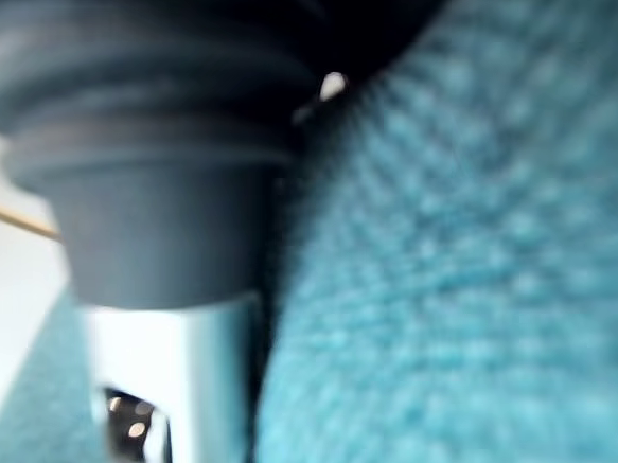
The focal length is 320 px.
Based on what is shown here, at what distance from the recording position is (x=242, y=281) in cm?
8.5

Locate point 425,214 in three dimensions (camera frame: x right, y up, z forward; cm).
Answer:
(3.3, 0.5, 9.2)

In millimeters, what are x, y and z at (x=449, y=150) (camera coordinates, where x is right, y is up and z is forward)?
(41, 23, 93)

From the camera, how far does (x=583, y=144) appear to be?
0.03 metres

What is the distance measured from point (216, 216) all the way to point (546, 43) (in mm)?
65

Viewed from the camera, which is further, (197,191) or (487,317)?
(197,191)

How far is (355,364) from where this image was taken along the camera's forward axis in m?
0.07

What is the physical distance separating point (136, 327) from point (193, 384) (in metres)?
0.02

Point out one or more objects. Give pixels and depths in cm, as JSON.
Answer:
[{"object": "blue weave", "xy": [463, 272], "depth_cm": 4.5}]

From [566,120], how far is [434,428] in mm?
36

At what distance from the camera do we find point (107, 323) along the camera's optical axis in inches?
3.84

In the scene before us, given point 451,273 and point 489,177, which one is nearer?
point 451,273

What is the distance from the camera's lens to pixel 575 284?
30 mm

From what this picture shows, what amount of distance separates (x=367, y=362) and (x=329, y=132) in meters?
0.06

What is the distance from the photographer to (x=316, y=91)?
3.41 inches

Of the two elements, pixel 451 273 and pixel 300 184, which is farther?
pixel 300 184

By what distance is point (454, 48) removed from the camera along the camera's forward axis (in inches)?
2.68

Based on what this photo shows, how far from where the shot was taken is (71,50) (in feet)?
0.27
